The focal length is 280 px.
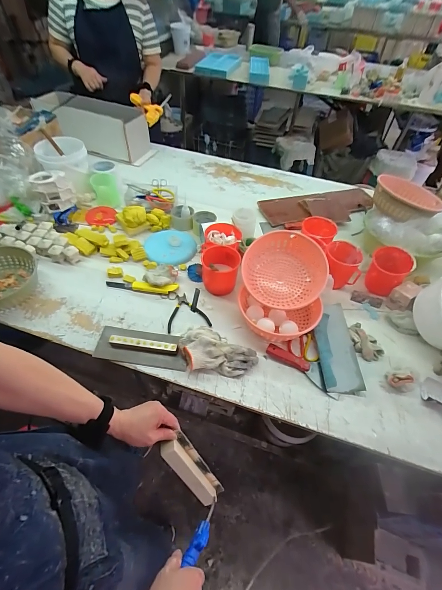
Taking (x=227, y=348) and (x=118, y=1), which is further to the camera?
(x=118, y=1)

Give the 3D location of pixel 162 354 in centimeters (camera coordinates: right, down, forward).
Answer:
(-15.5, 16.5, 73.2)

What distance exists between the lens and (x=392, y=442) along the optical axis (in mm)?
620

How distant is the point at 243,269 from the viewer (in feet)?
2.705

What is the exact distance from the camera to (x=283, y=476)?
47.68 inches

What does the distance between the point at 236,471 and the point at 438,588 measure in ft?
2.945

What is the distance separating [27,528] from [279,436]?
1.041 meters

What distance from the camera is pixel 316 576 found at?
994mm

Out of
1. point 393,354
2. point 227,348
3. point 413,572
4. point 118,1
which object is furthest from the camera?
point 118,1

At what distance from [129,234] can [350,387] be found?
91.4 centimetres

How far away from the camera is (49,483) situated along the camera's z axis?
37.2 centimetres

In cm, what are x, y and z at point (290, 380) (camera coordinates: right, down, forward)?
(18.2, 22.8, 70.3)

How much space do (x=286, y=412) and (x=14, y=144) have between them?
130.9 centimetres

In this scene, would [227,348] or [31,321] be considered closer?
[227,348]

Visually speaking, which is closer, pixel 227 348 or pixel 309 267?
pixel 227 348

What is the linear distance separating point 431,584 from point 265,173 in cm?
191.7

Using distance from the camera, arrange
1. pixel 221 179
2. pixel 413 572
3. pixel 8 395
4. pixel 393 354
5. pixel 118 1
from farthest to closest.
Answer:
pixel 118 1, pixel 221 179, pixel 413 572, pixel 393 354, pixel 8 395

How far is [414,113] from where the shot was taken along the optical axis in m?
2.255

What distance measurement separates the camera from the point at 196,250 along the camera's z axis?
103.8 centimetres

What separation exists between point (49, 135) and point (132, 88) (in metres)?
0.710

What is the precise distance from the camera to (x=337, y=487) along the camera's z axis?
3.583 ft

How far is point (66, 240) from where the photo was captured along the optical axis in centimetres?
100.2

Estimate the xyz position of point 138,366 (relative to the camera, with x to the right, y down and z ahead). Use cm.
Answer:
(-21.4, 19.3, 71.1)
